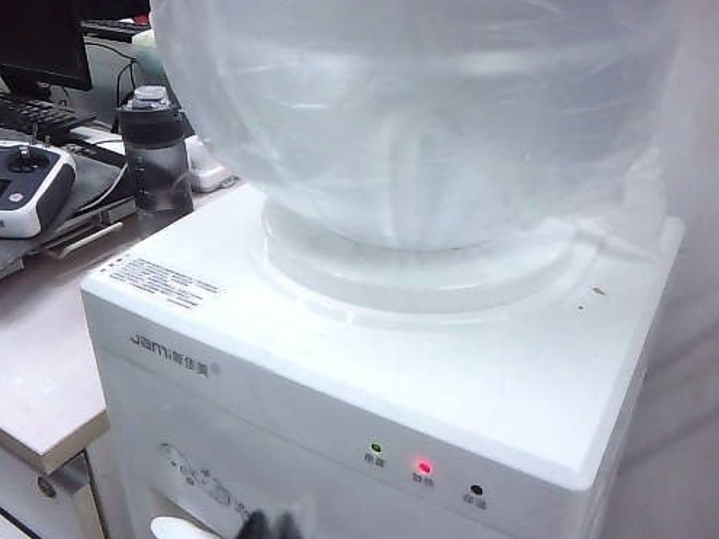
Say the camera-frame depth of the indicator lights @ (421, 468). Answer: It's 299 millimeters away.
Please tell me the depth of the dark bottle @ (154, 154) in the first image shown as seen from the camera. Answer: 746 millimeters or so.
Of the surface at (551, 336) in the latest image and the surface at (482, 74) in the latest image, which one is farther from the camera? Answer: The farther one is the surface at (551, 336) in the latest image.
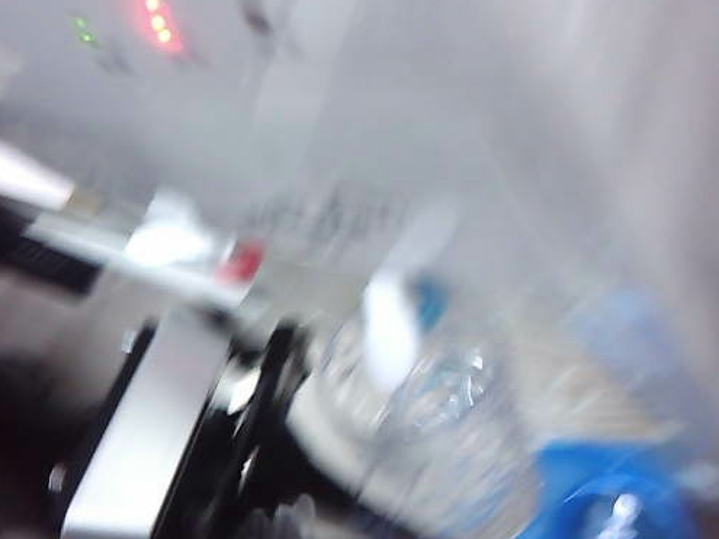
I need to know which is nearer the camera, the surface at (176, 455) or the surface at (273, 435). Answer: The surface at (176, 455), by the look of it.
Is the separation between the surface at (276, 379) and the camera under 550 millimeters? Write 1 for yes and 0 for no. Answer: 1
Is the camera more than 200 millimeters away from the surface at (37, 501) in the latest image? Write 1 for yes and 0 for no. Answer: 1
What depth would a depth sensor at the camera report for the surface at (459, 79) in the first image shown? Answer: Around 263 millimeters.
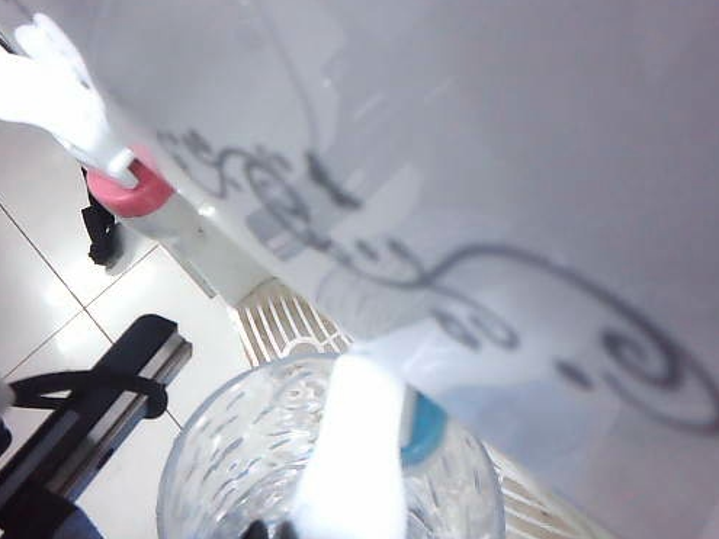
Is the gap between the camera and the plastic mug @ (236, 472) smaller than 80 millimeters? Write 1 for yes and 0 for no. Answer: 0
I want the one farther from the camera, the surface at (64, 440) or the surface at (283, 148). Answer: The surface at (64, 440), by depth.
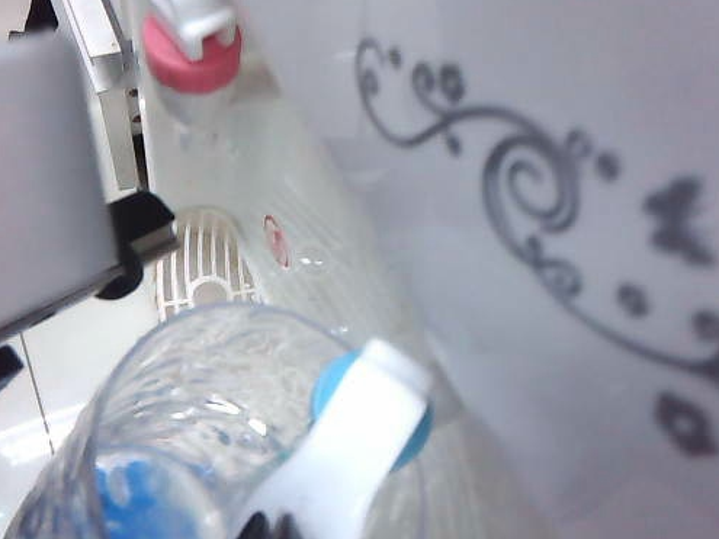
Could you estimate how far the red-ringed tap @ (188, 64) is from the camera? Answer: Estimated at 163 millimeters.
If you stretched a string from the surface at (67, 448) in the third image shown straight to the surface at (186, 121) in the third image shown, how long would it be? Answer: They're about 102 millimeters apart.
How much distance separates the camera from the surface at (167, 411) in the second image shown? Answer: 186 millimeters.
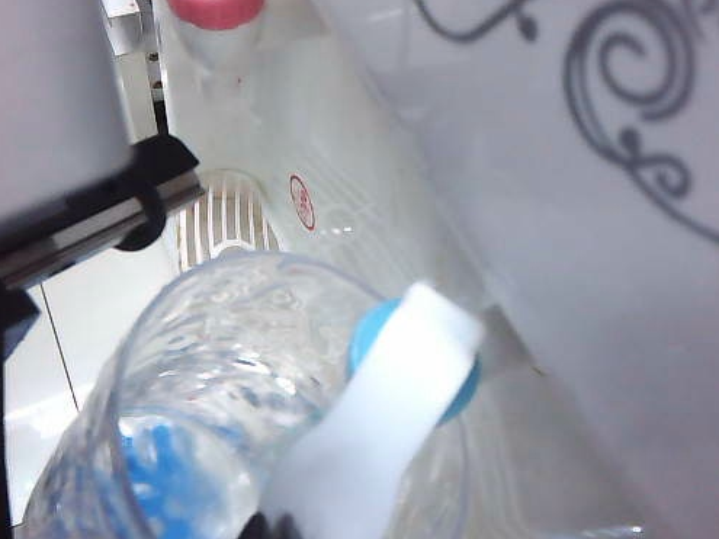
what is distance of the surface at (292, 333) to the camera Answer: 167 millimeters, roughly.
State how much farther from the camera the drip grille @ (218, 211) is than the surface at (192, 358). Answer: The drip grille @ (218, 211) is farther by 182 millimeters.
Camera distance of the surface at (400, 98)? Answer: Looks like 93 millimeters.
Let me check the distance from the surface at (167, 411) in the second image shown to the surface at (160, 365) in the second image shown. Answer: That's roughly 13 millimeters.
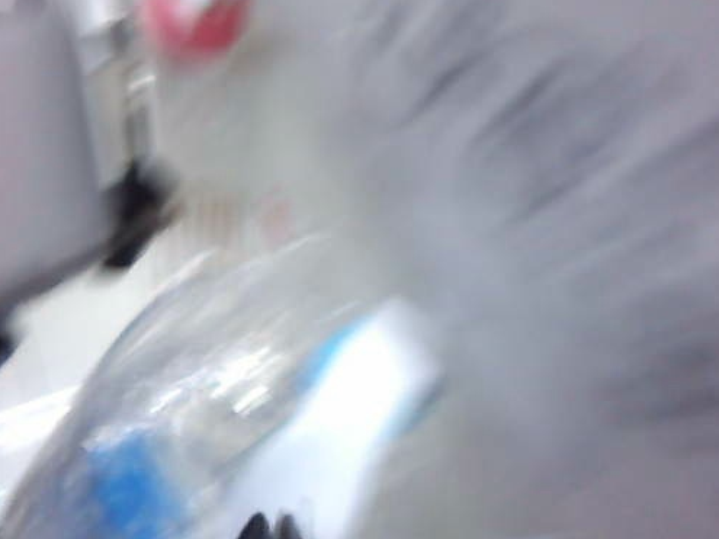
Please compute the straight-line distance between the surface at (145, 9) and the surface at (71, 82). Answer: About 117 millimeters.
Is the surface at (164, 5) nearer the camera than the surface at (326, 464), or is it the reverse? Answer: The nearer one is the surface at (326, 464).
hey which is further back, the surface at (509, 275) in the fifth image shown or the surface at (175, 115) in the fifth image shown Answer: That would be the surface at (175, 115) in the fifth image shown.
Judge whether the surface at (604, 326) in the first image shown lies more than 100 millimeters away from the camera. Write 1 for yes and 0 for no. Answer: 1
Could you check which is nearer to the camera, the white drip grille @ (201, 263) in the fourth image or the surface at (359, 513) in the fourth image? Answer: The surface at (359, 513) in the fourth image is the nearer one.
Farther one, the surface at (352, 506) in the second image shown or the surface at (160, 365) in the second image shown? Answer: Probably the surface at (352, 506) in the second image shown.
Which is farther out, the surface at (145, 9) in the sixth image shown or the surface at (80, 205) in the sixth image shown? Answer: The surface at (145, 9) in the sixth image shown, it's more distant.
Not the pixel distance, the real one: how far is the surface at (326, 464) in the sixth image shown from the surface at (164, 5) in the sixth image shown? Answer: approx 115 millimeters
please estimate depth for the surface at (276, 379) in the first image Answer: Roughly 325 millimeters from the viewpoint.
